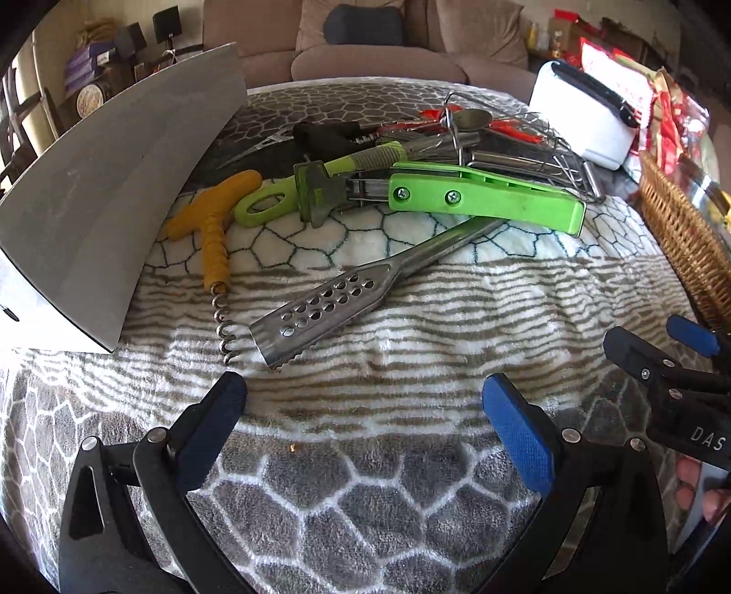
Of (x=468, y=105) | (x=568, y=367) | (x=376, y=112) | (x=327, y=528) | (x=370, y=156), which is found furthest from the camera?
(x=468, y=105)

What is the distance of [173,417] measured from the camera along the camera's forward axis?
0.314 ft

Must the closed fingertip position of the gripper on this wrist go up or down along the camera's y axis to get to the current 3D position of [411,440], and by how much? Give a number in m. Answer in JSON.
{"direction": "down", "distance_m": 0.021}

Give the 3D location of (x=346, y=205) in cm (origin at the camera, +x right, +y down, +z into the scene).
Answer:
(-1.0, -5.4, 16.7)

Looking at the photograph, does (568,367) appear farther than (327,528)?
Yes

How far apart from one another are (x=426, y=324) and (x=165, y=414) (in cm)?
12.9

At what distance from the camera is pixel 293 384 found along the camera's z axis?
11.0cm

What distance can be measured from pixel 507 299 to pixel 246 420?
13.7 centimetres

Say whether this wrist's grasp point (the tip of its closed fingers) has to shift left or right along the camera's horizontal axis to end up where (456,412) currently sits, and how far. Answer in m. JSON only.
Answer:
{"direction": "right", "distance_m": 0.038}

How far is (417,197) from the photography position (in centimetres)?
15.0

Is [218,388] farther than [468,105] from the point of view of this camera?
No

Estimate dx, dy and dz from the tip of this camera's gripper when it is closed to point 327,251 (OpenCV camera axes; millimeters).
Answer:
(-20, -58, 22)

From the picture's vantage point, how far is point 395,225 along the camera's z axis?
0.17 meters

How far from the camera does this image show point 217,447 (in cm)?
7.6

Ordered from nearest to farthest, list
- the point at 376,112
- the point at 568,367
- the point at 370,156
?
the point at 568,367 < the point at 370,156 < the point at 376,112

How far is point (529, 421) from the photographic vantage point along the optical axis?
7.2 centimetres

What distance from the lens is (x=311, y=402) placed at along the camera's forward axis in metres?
0.10

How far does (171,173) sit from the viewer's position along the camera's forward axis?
6.42 inches

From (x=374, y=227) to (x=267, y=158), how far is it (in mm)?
134

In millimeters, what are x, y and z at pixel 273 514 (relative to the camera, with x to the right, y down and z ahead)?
(-34, 82, 77)

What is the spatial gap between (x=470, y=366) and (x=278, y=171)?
7.70 inches

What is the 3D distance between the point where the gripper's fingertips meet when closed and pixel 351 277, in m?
0.04

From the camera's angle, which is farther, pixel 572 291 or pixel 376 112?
pixel 376 112

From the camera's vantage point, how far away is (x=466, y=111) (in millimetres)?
185

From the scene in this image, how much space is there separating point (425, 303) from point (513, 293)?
0.05 m

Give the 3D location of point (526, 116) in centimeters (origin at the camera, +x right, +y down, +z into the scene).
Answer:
(26.7, -29.3, 33.7)

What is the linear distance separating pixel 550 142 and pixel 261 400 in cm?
42.9
